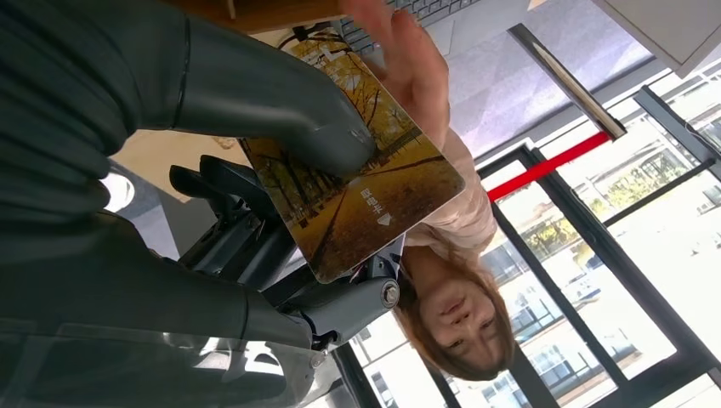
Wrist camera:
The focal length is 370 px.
**please estimate depth for point <642, 371>
(in m)**
Around 2.72 m

**Let me know whether point <149, 212> is farther from the camera than 4.2 m. Return a boolean.**
False

**So how far away from us is point <538, 110> in this picture? (in m)**
Around 3.04 m

